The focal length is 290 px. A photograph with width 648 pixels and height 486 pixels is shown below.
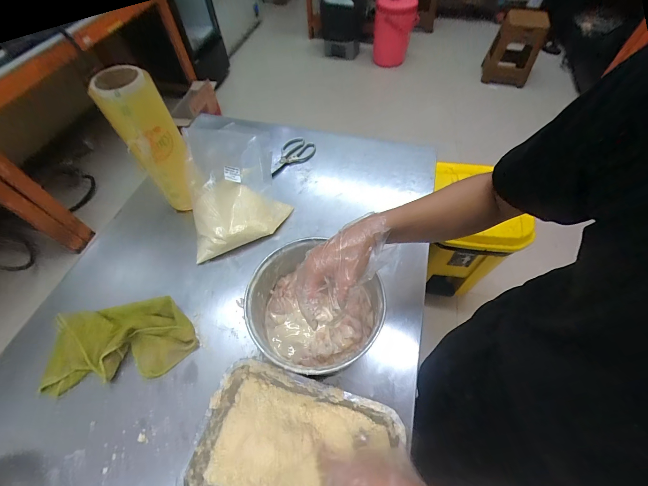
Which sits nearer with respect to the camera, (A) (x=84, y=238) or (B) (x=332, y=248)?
(B) (x=332, y=248)

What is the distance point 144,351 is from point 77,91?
1228 millimetres

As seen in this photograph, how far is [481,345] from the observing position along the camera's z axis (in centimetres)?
48.4

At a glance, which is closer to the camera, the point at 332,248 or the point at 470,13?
the point at 332,248

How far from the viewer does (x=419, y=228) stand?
0.41 m

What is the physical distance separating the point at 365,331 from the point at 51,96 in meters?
1.58

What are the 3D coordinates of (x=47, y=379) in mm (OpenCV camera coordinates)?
(-501, 248, 526)

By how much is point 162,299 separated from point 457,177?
1.17 meters

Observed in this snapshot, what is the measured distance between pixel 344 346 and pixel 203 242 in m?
0.39

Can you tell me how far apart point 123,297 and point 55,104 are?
1028 millimetres

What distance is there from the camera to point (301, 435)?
46.5 cm

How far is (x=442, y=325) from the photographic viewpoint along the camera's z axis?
140.3 cm

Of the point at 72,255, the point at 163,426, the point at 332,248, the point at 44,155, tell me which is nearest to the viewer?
the point at 332,248

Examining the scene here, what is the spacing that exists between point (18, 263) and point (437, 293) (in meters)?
2.17

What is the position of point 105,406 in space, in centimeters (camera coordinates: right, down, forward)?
(-38.5, 28.8, 51.1)

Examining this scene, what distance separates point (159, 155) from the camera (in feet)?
1.99

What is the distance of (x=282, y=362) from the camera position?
16.99 inches

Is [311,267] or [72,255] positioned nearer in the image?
[311,267]

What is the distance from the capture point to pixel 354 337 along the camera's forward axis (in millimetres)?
522

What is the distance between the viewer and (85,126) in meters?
1.41

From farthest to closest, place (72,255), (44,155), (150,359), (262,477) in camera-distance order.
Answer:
(72,255), (44,155), (150,359), (262,477)

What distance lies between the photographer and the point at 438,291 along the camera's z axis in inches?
56.45

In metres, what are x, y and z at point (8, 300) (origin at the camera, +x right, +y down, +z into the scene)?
(-1.700, 0.313, 1.565)
